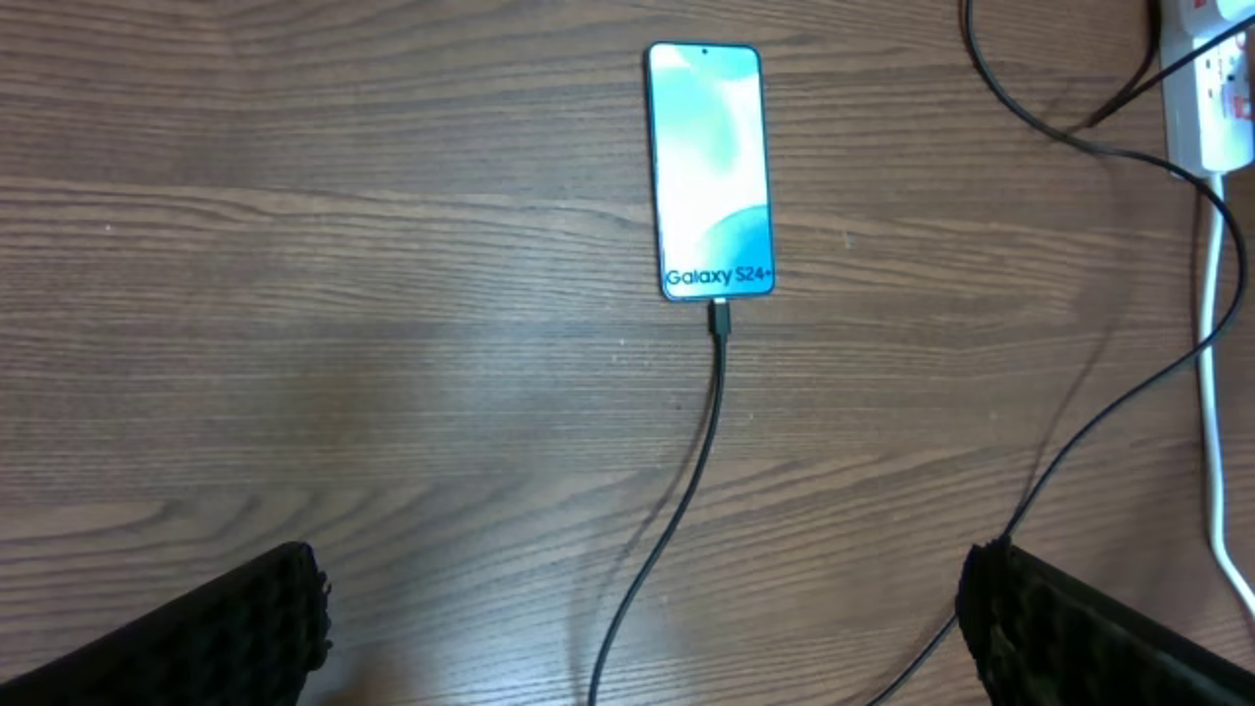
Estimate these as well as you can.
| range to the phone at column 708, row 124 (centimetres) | 39.5 |
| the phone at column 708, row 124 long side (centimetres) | 15.6 |
